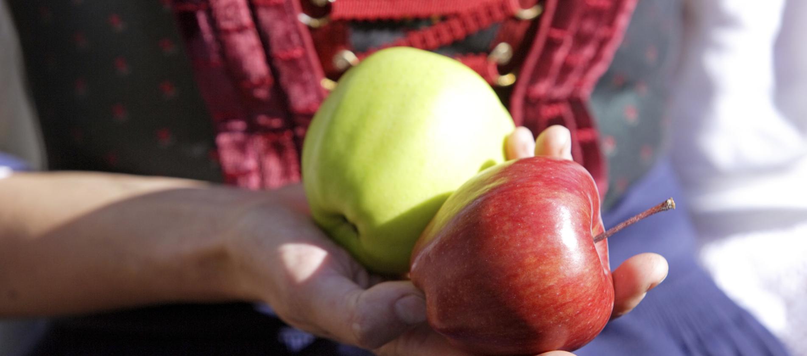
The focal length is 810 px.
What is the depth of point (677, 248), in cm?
37.1
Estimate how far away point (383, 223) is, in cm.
27.1
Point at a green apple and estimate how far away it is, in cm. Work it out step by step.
Position in the image: (398, 149)
Endpoints: (332, 237), (462, 65)
Span in the image = √((462 − 332)² + (237 − 65)²) = 216 px
Real span ≈ 7.4 cm
Depth = focal length × real span ÷ span in the image = 810 × 7.4 ÷ 216 = 27.8 cm
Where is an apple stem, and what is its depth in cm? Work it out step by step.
Position in the image: (636, 219)
Endpoints: (594, 240), (674, 201)
Span in the image = √((674 − 594)² + (240 − 201)²) = 89 px
Real span ≈ 2.7 cm
Depth = focal length × real span ÷ span in the image = 810 × 2.7 ÷ 89 = 24.6 cm
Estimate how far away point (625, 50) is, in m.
0.36
